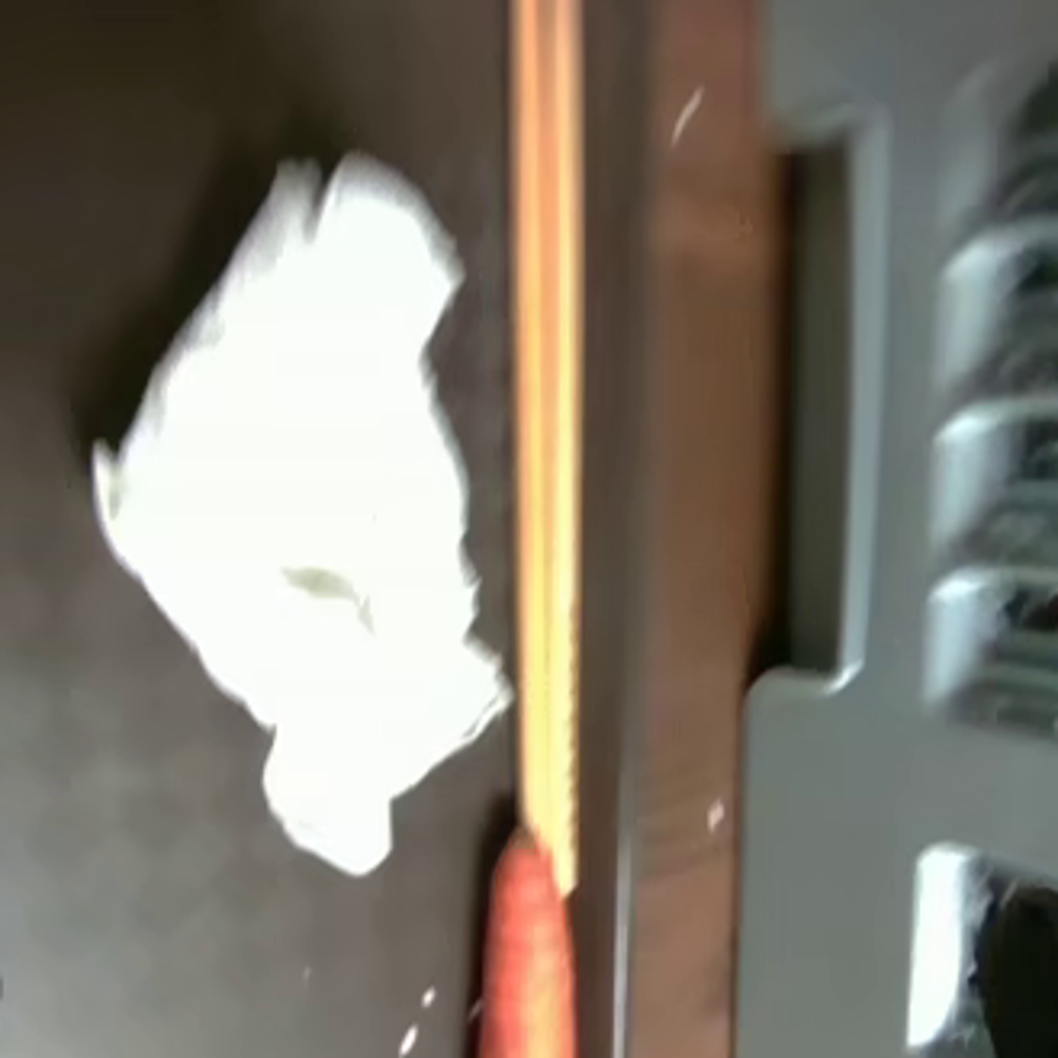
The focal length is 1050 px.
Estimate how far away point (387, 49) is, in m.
0.217
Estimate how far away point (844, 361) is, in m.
0.277
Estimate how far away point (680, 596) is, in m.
0.289
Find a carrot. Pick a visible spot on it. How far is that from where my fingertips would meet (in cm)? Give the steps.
Where the fingertips would meet: at (478, 950), depth: about 9.5 cm
Carrot: at (522, 937), depth: about 24.2 cm
Forward = object depth - fingertip depth = 24.2 - 9.5 = 14.7 cm
Right of the fingertips: about 0.9 cm
Down from the fingertips: about 4.9 cm
Distance = sqrt(forward^2 + right^2 + down^2) = sqrt(14.7^2 + 0.9^2 + 4.9^2) = 15.5 cm
